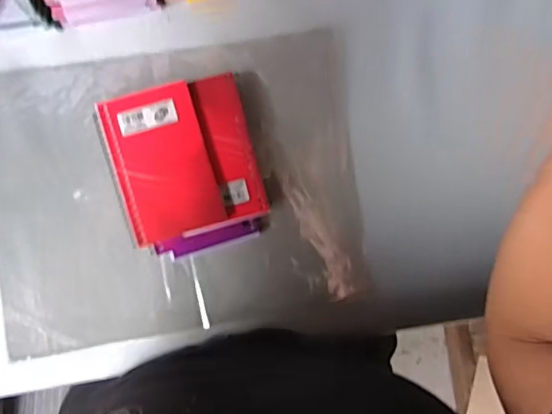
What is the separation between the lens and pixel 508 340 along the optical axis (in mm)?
305

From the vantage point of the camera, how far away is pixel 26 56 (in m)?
0.501

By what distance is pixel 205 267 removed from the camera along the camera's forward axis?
1.651 feet

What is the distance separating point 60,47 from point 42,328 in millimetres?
253

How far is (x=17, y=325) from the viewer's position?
48.5 cm

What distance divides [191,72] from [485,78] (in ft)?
0.915

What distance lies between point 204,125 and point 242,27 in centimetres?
11.7

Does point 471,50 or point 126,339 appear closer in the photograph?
point 126,339

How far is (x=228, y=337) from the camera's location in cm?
48.8

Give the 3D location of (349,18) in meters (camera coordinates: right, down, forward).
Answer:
(0.072, -0.185, 0.548)

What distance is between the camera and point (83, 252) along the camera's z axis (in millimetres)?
500

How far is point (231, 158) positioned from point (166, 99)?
77 mm

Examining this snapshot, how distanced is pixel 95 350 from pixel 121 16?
0.994 ft

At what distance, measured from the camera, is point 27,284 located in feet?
1.607

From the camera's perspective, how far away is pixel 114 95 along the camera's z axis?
20.03 inches

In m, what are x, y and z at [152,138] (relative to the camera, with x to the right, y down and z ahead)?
(-0.109, -0.060, 0.489)

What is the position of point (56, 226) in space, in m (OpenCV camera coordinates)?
(-0.195, 0.017, 0.497)

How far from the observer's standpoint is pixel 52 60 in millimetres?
509

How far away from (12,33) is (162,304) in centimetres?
27.4

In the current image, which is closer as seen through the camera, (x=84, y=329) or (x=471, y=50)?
(x=84, y=329)
